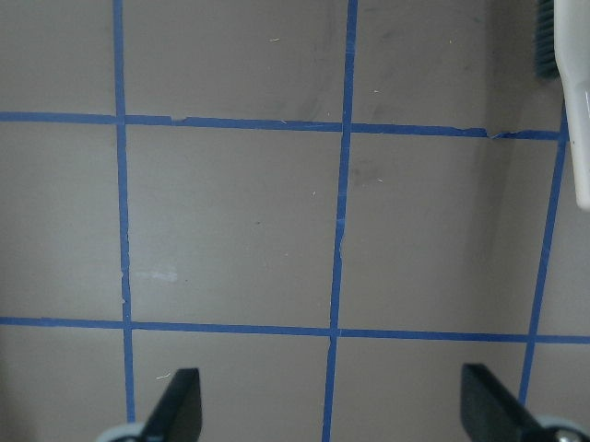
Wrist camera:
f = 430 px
1. Which way, and how far, should the hand shift sideways to be centered on the brush handle? (in m)
0.245m right
2. Give the up/down error between the gripper's forward axis and the brush handle, measured in the wrist camera view. (in m)
0.172m up
3. Depth of the brush handle from the viewer? (in m)
~0.404m
